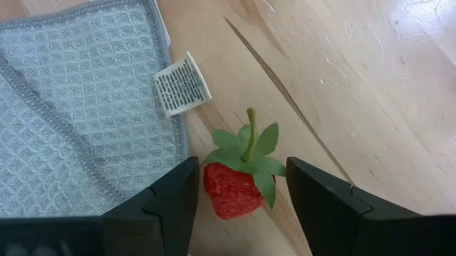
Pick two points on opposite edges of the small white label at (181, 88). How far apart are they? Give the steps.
True size: about 2.4 cm
Endpoints: (170, 65), (190, 108)
Size in the image = sqrt((190 - 170)^2 + (108 - 65)^2) = 47 px
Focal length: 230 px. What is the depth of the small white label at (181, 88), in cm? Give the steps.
Distance = focal length * true size / size in the image = 230 * 2.4 / 47 = 11.7 cm
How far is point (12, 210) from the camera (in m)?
0.111
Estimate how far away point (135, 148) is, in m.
0.116
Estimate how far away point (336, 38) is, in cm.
12.6
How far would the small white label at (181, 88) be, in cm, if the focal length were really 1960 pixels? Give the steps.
Distance = focal length * true size / size in the image = 1960 * 2.4 / 47 = 100.1 cm
